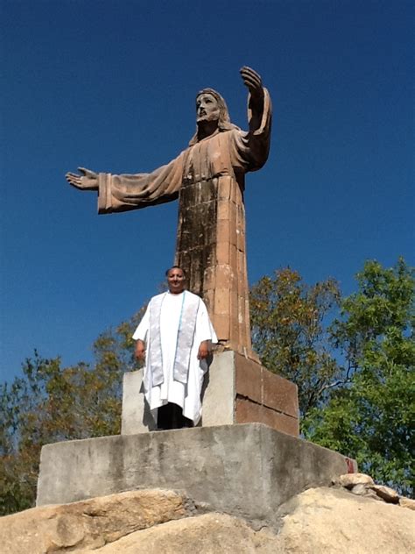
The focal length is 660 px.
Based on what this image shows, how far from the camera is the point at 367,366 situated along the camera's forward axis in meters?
17.6

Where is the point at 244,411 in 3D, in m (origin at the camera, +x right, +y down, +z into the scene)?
(0.33, 1.19, 5.86)

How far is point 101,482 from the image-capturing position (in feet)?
17.9

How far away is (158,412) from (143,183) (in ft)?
9.35

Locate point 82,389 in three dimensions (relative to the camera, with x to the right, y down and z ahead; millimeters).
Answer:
(-4199, 3787, 22328)

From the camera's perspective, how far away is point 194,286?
669 cm

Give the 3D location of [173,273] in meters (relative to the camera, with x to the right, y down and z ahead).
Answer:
(-0.32, -0.03, 6.26)

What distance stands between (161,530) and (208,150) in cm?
408

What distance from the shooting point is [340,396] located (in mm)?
20125

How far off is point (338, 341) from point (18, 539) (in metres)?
16.6

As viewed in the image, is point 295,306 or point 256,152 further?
point 295,306

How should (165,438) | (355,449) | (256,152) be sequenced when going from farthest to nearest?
(355,449)
(256,152)
(165,438)

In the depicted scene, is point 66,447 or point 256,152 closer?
point 66,447

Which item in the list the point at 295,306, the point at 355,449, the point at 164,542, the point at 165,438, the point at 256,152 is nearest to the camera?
the point at 164,542

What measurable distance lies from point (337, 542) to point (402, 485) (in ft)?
41.6

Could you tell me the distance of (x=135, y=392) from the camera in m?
6.31

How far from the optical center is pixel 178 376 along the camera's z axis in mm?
5680

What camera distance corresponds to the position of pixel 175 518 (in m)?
4.84

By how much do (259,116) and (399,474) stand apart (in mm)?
12265

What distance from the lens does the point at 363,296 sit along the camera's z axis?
1934 cm

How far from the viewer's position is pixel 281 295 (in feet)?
68.8

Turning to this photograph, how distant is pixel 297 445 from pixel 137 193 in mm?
3627

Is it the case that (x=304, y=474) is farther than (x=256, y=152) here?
No
